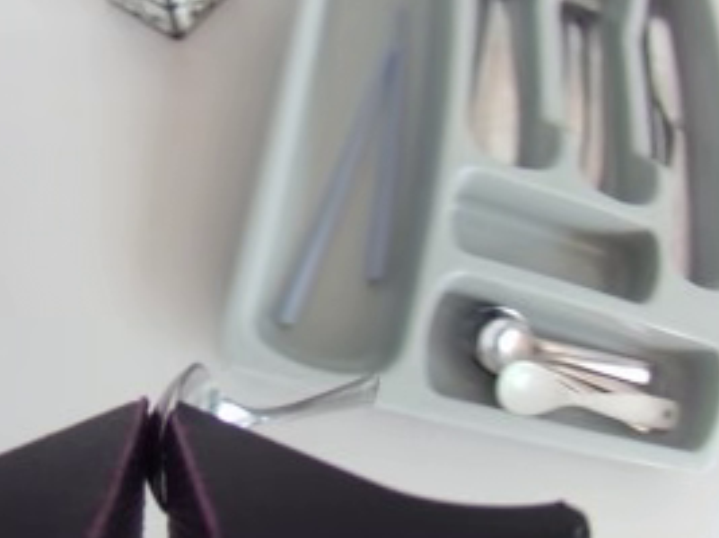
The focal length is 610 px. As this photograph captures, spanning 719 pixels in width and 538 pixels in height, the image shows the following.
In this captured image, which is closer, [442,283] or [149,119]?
[442,283]

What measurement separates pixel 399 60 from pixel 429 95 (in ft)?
0.116

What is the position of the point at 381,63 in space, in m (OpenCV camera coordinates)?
(0.018, -0.121, 0.355)

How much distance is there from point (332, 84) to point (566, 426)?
228 mm

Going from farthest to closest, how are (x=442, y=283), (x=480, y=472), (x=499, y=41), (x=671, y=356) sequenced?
(x=499, y=41) → (x=671, y=356) → (x=480, y=472) → (x=442, y=283)

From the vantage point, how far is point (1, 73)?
31.4cm

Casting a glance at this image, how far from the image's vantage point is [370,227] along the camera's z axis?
32.5 cm

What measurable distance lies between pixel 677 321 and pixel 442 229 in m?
0.145

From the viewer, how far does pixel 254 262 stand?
27.2 cm

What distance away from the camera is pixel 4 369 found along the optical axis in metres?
0.274

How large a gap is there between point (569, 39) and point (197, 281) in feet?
0.940

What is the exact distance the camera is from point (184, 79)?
1.089 ft

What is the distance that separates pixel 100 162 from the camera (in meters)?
0.311

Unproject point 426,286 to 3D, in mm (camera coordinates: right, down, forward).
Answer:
(31, 8, 282)

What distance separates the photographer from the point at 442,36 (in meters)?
0.328

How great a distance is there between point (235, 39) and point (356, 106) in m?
0.084

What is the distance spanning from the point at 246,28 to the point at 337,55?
0.058 meters

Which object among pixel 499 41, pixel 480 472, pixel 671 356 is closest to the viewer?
pixel 480 472

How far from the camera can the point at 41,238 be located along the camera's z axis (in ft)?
0.967

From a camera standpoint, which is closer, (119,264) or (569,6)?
(119,264)

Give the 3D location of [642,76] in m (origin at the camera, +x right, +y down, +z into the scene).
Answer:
(0.195, -0.119, 0.362)

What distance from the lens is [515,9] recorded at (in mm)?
378
